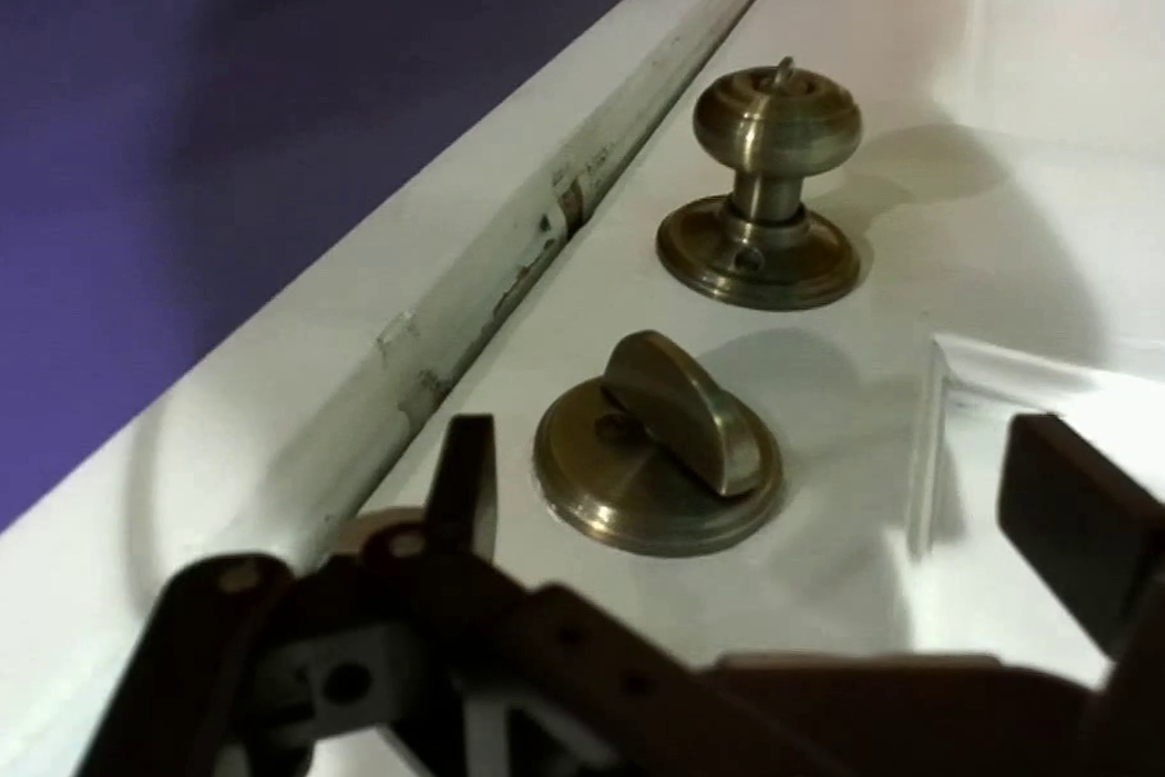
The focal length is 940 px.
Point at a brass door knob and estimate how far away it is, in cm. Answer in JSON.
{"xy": [776, 129], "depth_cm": 28.1}
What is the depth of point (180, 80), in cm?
41.2
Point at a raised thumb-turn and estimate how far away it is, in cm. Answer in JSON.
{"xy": [685, 411], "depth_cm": 22.0}
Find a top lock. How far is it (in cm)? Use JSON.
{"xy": [617, 487], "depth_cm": 22.0}
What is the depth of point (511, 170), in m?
0.320
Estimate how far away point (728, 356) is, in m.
0.278
